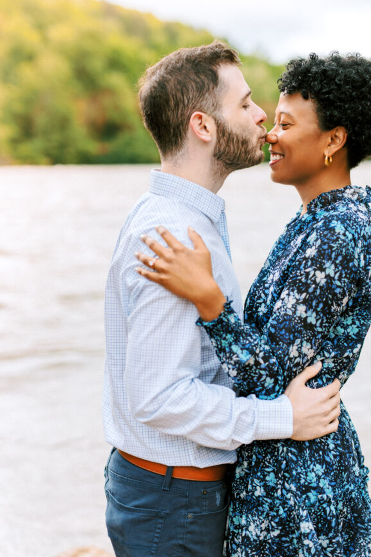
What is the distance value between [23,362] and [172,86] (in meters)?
5.94

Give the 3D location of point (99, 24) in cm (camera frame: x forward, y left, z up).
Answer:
(4007, 504, 1491)

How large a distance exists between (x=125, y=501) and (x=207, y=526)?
0.19 metres

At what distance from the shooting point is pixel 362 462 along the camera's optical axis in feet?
5.64

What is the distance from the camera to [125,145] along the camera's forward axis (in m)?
35.4

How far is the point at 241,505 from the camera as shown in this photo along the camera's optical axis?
159 centimetres

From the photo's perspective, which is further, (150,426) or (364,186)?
(364,186)

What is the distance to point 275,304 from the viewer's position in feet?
5.13

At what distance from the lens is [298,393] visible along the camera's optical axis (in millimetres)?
1510

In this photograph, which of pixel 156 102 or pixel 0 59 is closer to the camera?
pixel 156 102

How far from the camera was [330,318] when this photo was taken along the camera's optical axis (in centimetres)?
148

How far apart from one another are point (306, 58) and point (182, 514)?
1.12 meters

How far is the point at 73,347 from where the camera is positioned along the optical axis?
7.87m

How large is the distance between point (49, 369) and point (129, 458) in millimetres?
5440

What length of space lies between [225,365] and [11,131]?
35343mm

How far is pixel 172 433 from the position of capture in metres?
1.42

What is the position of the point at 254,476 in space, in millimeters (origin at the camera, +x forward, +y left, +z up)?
(1576, -158, -457)

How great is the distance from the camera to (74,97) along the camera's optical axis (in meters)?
36.4

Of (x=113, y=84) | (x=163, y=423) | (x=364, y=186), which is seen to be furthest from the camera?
(x=113, y=84)

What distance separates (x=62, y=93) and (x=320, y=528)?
3695 cm

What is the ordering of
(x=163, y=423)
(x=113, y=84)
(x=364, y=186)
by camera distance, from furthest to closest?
(x=113, y=84), (x=364, y=186), (x=163, y=423)

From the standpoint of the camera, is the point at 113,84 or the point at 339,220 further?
the point at 113,84

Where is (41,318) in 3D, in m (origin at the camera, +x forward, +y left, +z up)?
(9.56, 2.01, -0.55)
